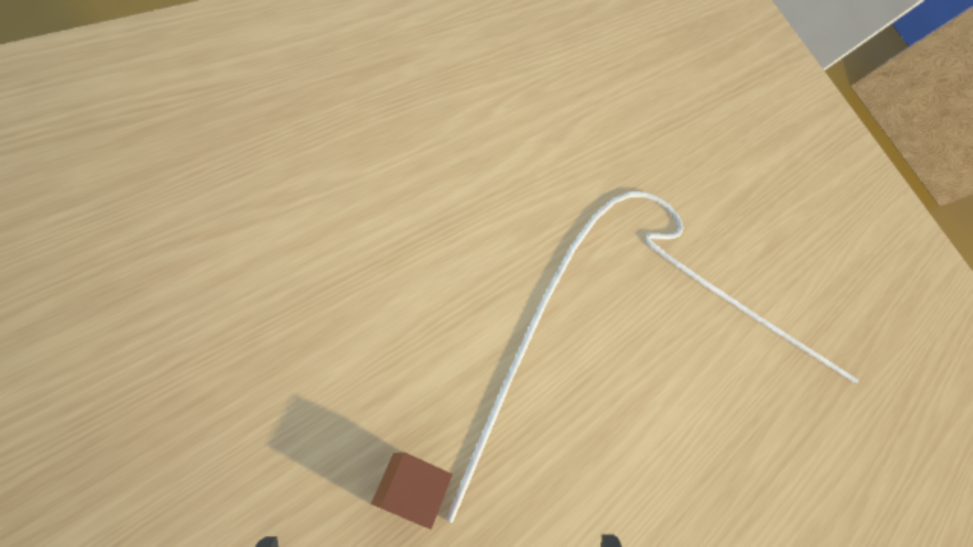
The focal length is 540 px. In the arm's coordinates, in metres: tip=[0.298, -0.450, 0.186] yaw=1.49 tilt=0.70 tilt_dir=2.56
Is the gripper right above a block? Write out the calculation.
Block: pixel (412, 490)
Spot straight below the gripper: (354, 504)
Gap right in the image ≈ 0.019 m
Gap up in the image ≈ 0.007 m
Image right, in the arm's axes = (cos(yaw), sin(yaw)) = (cos(1.49), sin(1.49)) = (0.081, 0.997)
Image up, in the arm's axes = (-sin(yaw), cos(yaw)) = (-0.997, 0.081)
Move = gap right · image right + gap up · image up = 0.019 · (0.081, 0.997) + 0.007 · (-0.997, 0.081) = (-0.005, 0.020) m
Target = tip + move = (0.298, -0.450) + (-0.005, 0.020) = (0.293, -0.430) m
Distance to move = √((-0.005)² + 0.020²) = 0.021 m
Lined up (within 0.02 m)? 0.021 ≥ 0.02, so no
